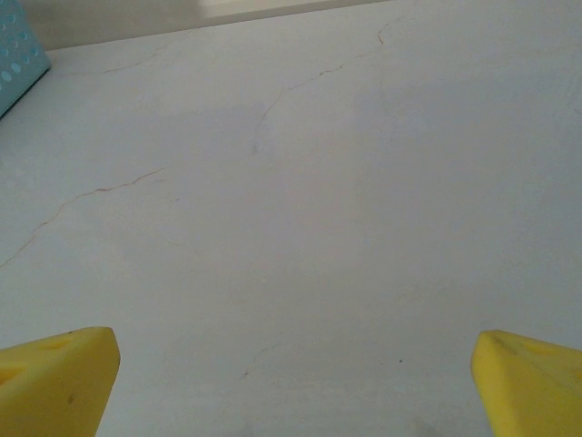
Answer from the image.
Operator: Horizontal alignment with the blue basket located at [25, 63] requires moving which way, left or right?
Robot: left
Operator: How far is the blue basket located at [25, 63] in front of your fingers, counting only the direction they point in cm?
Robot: 29.4 centimetres
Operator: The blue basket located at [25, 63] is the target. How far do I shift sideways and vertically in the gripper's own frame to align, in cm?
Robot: left by 25.4 centimetres / up by 5.3 centimetres
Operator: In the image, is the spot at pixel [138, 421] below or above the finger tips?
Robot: below
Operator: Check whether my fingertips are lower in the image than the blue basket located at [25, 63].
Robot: yes
